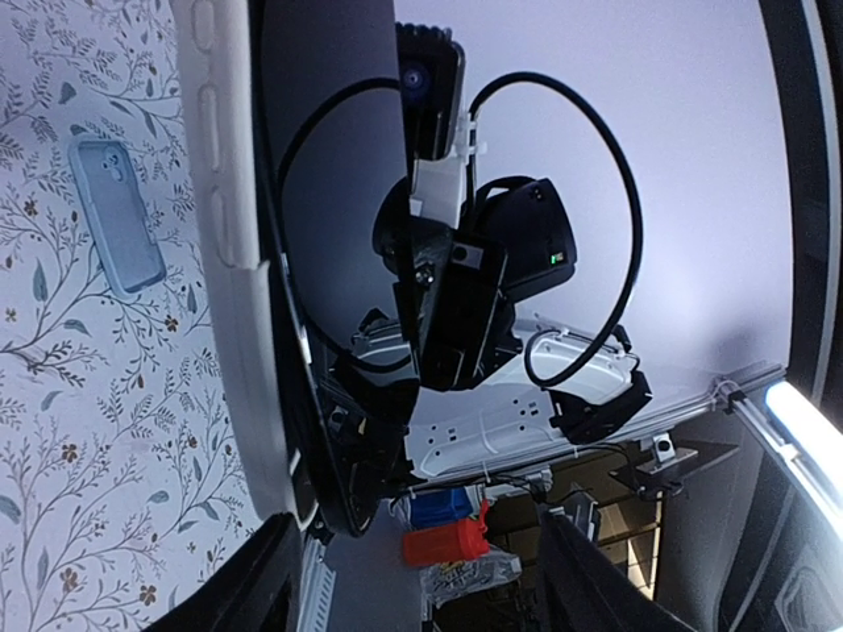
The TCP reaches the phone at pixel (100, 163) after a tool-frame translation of 0.29 m to the left, 0.07 m up and 0.28 m forward.
